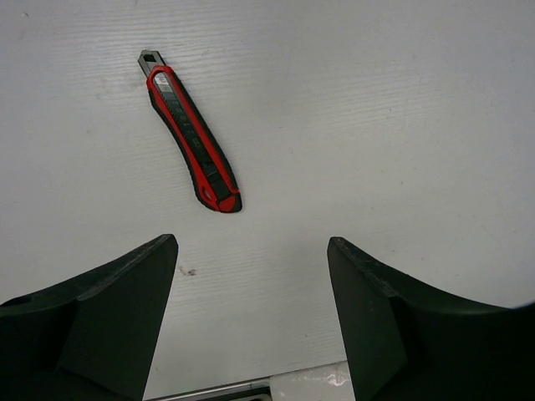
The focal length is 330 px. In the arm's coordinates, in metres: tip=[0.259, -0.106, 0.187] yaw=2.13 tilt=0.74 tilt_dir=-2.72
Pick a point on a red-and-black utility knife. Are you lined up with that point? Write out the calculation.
Red-and-black utility knife: at (212, 177)
Going straight down, the gripper lands at: (237, 197)
Offset right in the image ≈ -0.022 m
Offset up in the image ≈ 0.018 m
Image right, in the arm's axes = (cos(yaw), sin(yaw)) = (cos(2.13), sin(2.13)) = (-0.531, 0.848)
Image up, in the arm's axes = (-sin(yaw), cos(yaw)) = (-0.848, -0.531)
Move = offset right · image right + offset up · image up = -0.022 · (-0.531, 0.848) + 0.018 · (-0.848, -0.531) = (-0.004, -0.028) m
New position = tip + move = (0.259, -0.106) + (-0.004, -0.028) = (0.255, -0.134) m
Length of the move = √((-0.004)² + (-0.028)²) = 0.028 m
Lined up (within 0.02 m)? 0.028 ≥ 0.02, so no
